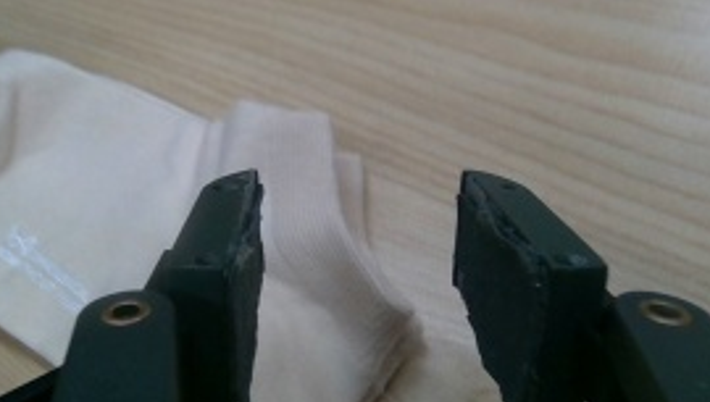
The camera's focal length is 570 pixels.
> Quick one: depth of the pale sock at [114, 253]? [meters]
0.165
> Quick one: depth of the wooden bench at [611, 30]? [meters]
0.185
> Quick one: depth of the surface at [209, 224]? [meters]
0.080
